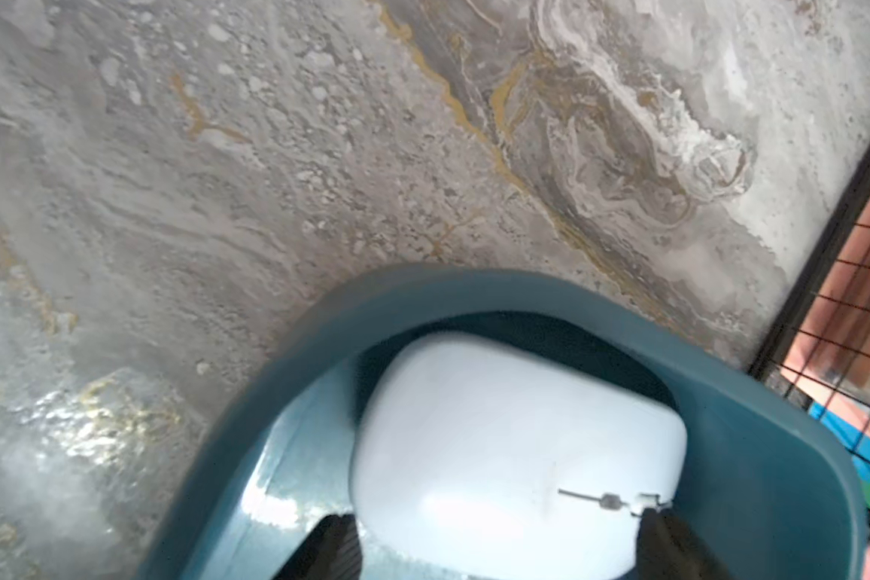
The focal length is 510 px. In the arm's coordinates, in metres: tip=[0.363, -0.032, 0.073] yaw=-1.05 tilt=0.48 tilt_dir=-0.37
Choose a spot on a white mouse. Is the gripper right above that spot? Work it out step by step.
White mouse: at (515, 468)
Spot straight below the gripper: (444, 429)
Error right in the image ≈ 0.018 m
Error up in the image ≈ -0.013 m
Image right, in the arm's axes = (cos(yaw), sin(yaw)) = (cos(-1.05), sin(-1.05)) = (0.498, -0.867)
Image up, in the arm's axes = (-sin(yaw), cos(yaw)) = (0.867, 0.498)
Move = error right × image right + error up × image up = 0.018 × (0.498, -0.867) + (-0.013) × (0.867, 0.498) = (-0.002, -0.022) m
Target = tip + move = (0.363, -0.032) + (-0.002, -0.022) = (0.361, -0.054) m
Distance to move = √((-0.002)² + (-0.022)²) = 0.022 m
Lined up (within 0.02 m)? 0.022 ≥ 0.02, so no
